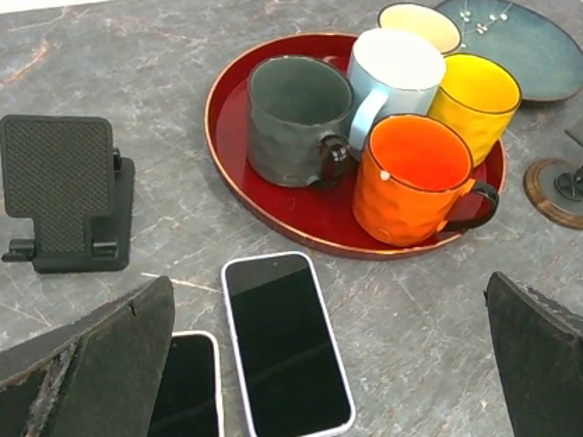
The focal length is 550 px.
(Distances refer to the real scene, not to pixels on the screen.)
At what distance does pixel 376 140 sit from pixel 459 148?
7.1cm

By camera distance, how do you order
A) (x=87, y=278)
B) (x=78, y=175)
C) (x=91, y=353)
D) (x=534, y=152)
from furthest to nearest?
(x=534, y=152) > (x=87, y=278) > (x=78, y=175) > (x=91, y=353)

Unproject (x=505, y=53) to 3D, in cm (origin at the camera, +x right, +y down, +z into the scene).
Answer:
(27.6, -21.3, 68.6)

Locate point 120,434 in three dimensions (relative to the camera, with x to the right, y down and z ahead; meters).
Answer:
(-0.035, 0.045, 0.116)

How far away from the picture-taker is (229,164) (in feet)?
1.696

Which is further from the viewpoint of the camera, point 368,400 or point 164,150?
point 164,150

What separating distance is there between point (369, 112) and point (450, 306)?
17.8 centimetres

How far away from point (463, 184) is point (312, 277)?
0.463 feet

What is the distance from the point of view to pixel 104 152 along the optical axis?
0.377 m

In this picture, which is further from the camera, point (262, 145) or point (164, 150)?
point (164, 150)

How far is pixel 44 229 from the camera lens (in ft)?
1.248

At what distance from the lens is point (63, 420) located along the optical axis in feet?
0.306

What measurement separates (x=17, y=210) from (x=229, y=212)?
0.560 ft

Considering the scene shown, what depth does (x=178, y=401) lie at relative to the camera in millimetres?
375

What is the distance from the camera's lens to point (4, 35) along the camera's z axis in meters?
0.592

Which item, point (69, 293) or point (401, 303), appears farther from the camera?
point (401, 303)

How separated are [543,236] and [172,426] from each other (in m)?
0.377

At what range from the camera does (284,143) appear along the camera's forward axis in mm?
455

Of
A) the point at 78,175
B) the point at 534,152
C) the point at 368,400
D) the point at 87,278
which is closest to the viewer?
the point at 78,175

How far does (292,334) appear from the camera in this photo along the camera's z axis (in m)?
0.415

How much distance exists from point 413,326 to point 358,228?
0.328 ft

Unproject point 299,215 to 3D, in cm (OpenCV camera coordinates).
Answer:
(0.8, -0.2, 49.0)

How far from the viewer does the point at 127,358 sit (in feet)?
0.394
